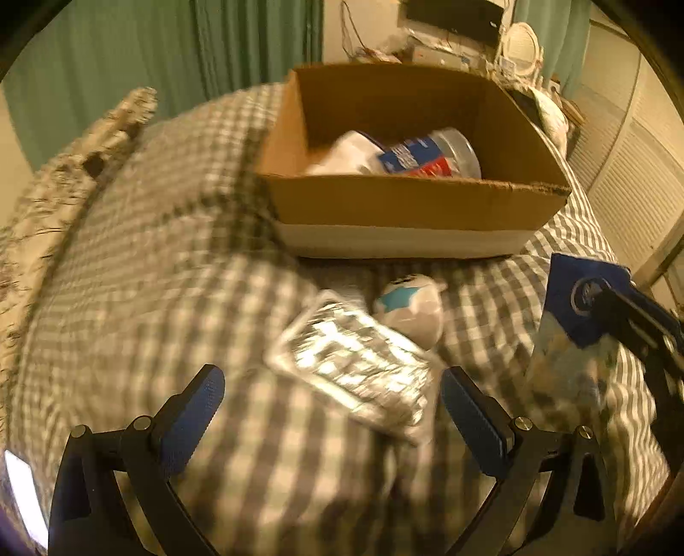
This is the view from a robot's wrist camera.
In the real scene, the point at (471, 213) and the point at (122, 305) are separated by 11 in, point to point.
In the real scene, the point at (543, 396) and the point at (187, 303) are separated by 9 in, point to point.
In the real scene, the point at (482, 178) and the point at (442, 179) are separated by 7 in, point to point.
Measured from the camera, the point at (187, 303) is 5 in away.
